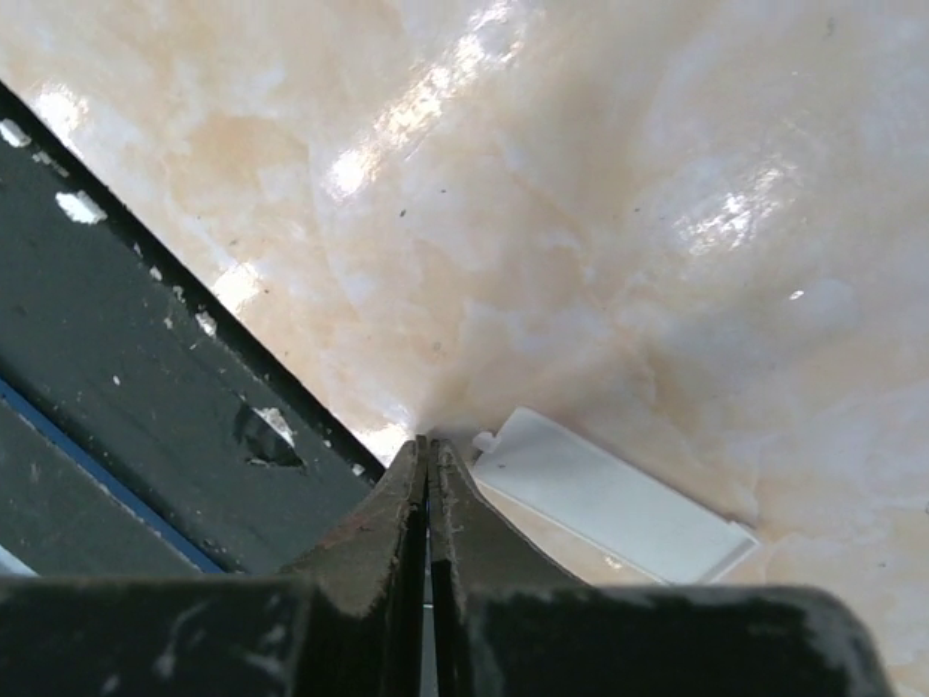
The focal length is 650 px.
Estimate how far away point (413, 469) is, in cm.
11.9
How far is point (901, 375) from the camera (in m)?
0.120
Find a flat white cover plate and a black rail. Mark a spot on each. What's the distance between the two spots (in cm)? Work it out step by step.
Flat white cover plate: at (612, 500), depth ≈ 14.8 cm
Black rail: at (38, 299), depth ≈ 15.0 cm
Gap across the image ≈ 14.1 cm
Depth gap = 15.0 - 14.8 = 0.2 cm
Straight-line distance = √(gap across the image² + depth gap²) = √(14.1² + 0.2²) = 14.1 cm
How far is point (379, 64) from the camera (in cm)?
11.1
